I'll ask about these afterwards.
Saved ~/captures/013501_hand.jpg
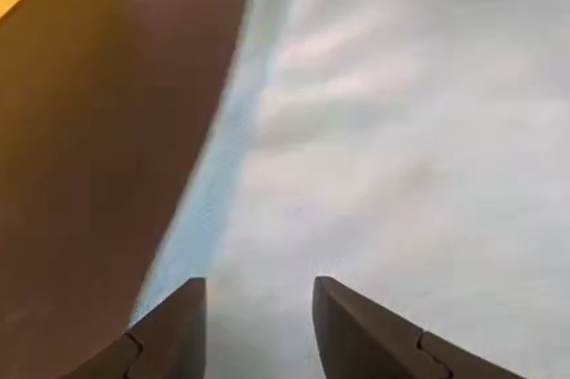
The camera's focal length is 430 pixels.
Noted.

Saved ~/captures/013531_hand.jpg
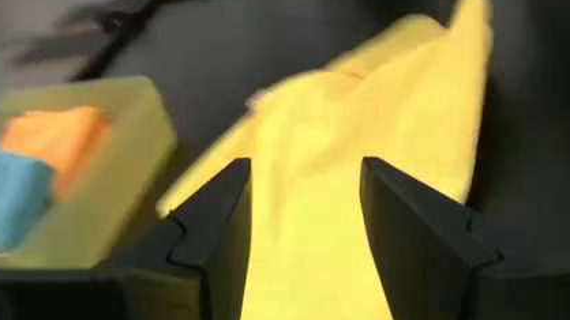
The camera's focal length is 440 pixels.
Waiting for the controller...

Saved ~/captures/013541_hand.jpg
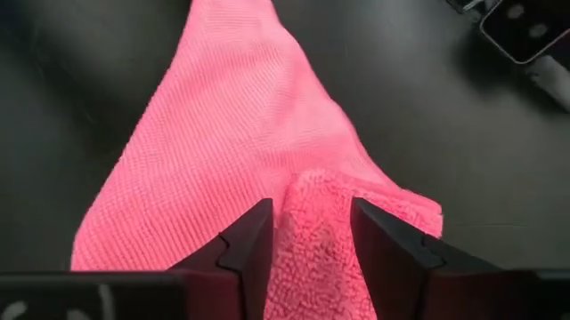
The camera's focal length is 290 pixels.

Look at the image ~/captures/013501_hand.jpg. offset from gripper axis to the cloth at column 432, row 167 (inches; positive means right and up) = [2.7, 0.8]
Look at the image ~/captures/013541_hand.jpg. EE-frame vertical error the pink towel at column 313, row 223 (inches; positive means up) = -0.3
